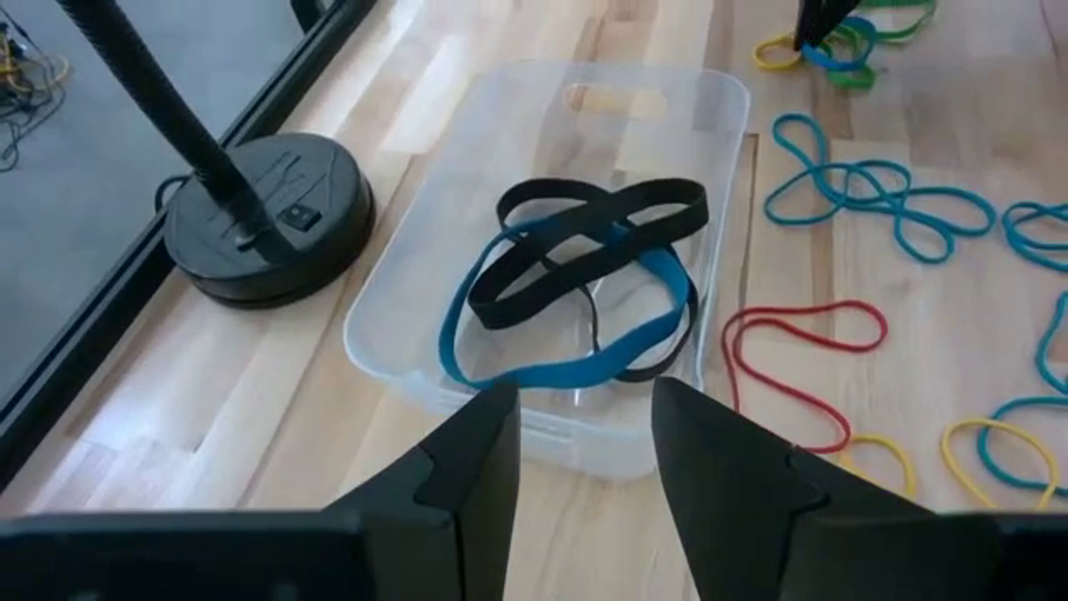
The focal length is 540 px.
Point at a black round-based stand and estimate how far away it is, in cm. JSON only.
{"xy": [261, 259], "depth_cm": 30.9}
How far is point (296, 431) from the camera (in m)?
0.280
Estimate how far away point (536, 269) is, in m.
0.312
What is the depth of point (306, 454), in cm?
27.2
